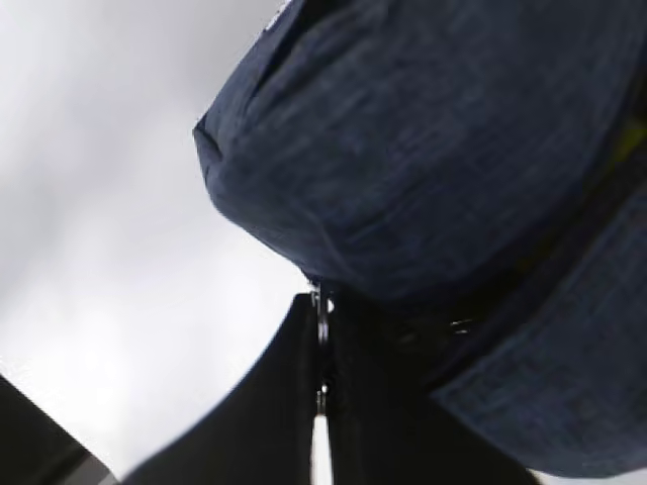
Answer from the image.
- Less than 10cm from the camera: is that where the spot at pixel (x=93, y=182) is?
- Nope.
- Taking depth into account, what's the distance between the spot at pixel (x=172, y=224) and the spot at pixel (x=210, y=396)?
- Around 10.1cm.
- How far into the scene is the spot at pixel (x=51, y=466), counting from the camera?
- Roughly 58.0cm.
